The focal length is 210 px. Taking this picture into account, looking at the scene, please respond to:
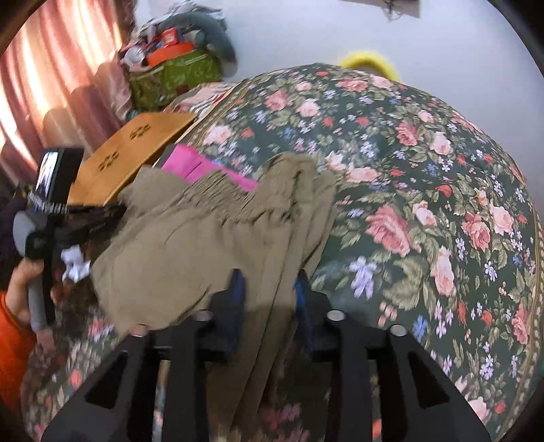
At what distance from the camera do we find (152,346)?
61 millimetres

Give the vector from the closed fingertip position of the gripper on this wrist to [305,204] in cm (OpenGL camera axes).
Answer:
(2.7, 5.2, -2.0)

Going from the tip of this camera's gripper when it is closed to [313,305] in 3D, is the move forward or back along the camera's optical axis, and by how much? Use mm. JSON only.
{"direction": "back", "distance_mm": 45}

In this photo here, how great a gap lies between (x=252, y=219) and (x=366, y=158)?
25.4 cm

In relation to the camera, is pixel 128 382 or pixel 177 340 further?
pixel 177 340

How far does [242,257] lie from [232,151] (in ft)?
0.811

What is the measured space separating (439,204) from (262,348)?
246mm

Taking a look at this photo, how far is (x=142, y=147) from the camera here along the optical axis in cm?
46.0

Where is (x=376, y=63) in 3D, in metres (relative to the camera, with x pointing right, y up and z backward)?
(0.573, 0.844, -0.732)

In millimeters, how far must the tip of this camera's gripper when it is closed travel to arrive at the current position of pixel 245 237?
38

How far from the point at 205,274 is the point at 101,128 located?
5.193 ft

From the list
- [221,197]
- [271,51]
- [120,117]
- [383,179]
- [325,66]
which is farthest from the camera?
[120,117]

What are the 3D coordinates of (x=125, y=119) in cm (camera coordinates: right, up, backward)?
(-101.1, 76.6, -112.9)

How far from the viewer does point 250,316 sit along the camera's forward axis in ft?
0.343

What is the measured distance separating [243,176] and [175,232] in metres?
0.180

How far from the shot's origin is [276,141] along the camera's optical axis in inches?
13.61

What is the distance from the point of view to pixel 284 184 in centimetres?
16.1

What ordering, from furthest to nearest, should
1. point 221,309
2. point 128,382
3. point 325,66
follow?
point 325,66, point 221,309, point 128,382

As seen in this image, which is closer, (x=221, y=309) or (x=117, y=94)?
(x=221, y=309)

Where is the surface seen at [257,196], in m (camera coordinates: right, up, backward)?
(-0.007, 0.024, -0.174)

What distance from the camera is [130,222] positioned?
0.207 meters

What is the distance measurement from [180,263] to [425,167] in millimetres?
359

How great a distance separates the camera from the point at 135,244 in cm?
16.5

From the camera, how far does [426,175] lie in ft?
0.803

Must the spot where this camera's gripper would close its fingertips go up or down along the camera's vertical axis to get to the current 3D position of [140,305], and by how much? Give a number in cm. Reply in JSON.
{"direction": "down", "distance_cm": 2.0}

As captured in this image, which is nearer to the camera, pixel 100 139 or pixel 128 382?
pixel 128 382

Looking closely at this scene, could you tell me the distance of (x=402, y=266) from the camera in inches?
5.10
